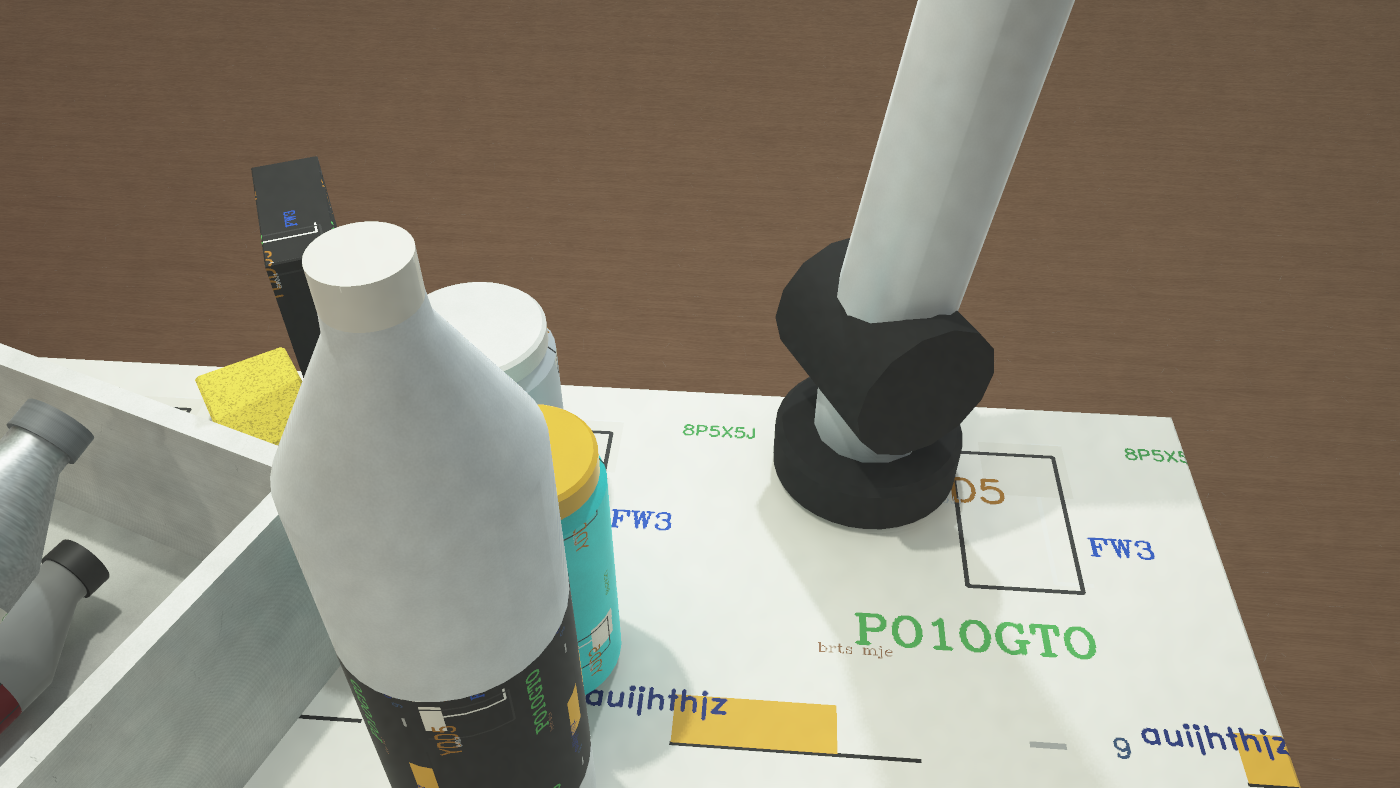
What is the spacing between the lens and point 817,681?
1.791 ft

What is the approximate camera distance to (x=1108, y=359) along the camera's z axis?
1.650m

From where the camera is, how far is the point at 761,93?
2.276 meters

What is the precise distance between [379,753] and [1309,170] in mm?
2164

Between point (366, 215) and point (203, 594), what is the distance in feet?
5.257

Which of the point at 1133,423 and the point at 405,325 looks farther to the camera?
the point at 1133,423

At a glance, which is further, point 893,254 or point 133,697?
point 893,254

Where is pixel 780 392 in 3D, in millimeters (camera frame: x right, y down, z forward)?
(121, -2, 1595)

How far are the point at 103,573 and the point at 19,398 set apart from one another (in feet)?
0.339

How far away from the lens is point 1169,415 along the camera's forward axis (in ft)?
5.117

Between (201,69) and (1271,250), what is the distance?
7.242ft

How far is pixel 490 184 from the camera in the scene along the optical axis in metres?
2.013

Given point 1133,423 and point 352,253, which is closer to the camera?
point 352,253

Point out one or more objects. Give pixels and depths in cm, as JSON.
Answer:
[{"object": "bottle", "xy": [431, 532], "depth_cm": 31.1}]

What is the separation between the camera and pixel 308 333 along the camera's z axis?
0.537 metres

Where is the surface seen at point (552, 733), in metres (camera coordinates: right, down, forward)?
(-0.057, 0.132, 0.414)

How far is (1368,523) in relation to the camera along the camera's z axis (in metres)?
1.411

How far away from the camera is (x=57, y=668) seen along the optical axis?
0.548 m
